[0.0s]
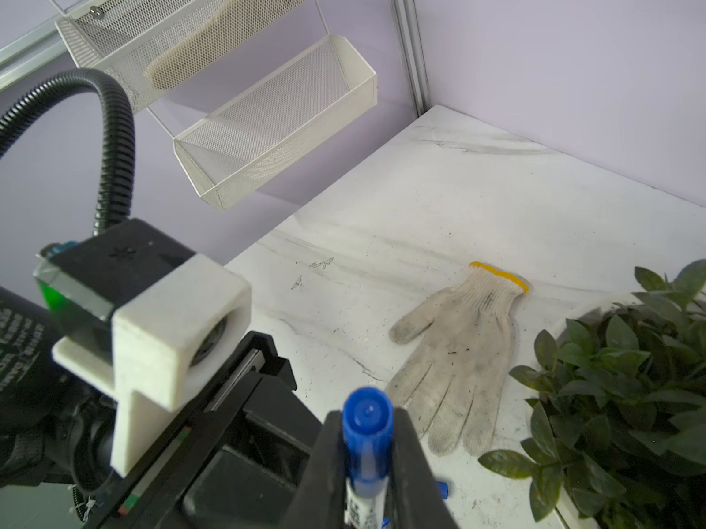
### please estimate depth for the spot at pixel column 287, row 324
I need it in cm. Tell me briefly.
49.0 cm, roughly.

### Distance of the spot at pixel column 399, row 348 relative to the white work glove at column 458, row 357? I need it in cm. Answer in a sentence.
It comes to 7.7 cm.

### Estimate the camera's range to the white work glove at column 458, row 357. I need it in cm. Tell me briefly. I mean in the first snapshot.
35.0 cm, roughly.

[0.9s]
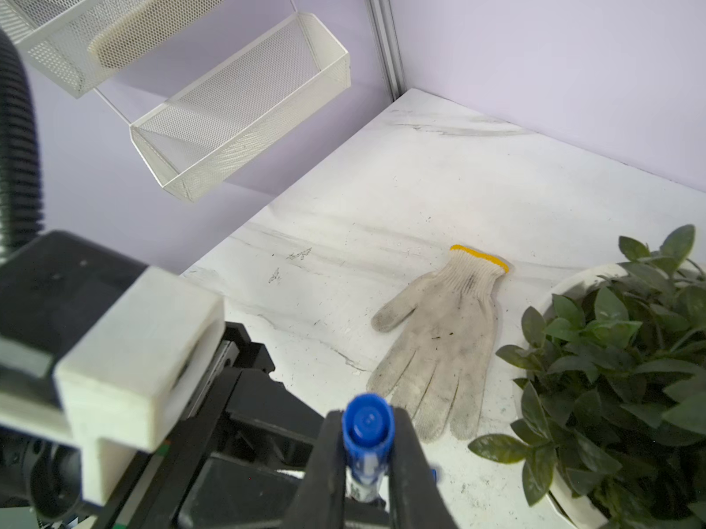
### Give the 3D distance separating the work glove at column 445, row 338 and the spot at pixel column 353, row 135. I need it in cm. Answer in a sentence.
I get 51.5 cm.

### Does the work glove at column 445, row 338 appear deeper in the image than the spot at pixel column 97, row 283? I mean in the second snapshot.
yes

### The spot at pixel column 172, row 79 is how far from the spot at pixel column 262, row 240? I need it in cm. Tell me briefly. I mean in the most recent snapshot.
Straight line: 27.3 cm.

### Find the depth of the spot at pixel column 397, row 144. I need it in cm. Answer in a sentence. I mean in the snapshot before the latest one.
That's 64.1 cm.

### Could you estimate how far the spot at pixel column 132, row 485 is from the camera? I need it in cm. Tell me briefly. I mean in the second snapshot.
About 11.2 cm.

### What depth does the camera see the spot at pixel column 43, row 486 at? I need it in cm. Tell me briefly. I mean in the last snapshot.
Depth: 13.1 cm.

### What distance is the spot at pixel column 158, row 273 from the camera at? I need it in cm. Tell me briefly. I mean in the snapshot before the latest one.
8.7 cm.

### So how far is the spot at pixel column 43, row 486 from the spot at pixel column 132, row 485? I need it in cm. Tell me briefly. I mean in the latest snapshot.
roughly 5.5 cm

